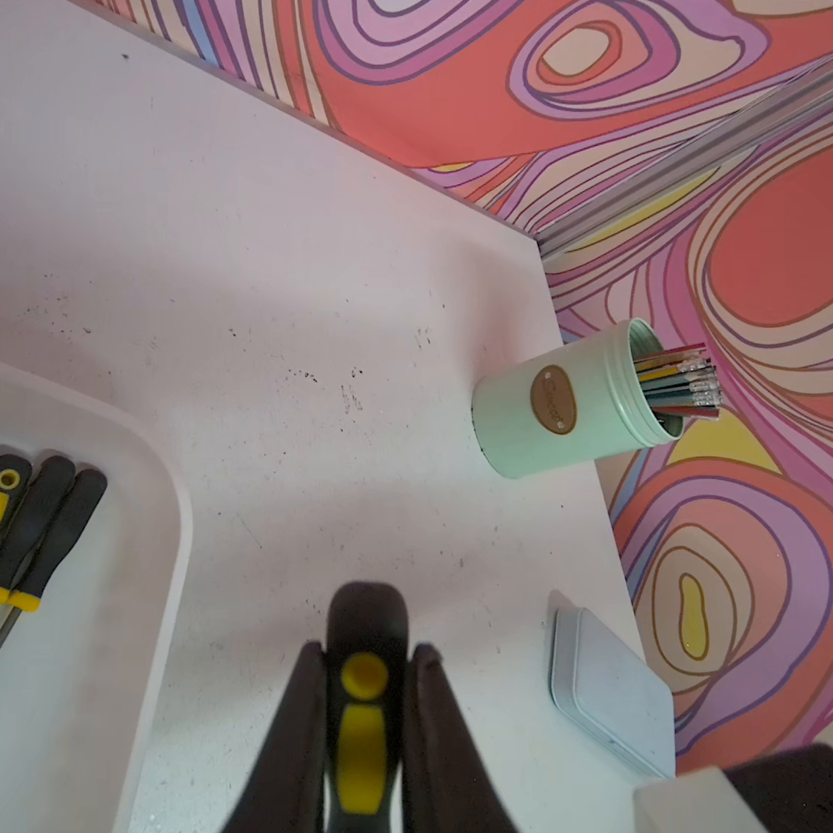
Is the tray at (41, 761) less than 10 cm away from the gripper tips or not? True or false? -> False.
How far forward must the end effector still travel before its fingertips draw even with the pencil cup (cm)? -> 31.6 cm.
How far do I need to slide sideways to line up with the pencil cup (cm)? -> Right by 17.5 cm.
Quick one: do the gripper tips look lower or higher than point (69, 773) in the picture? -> Higher.
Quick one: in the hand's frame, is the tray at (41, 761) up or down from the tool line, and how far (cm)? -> Down by 14.1 cm.
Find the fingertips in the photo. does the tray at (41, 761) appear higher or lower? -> Lower.
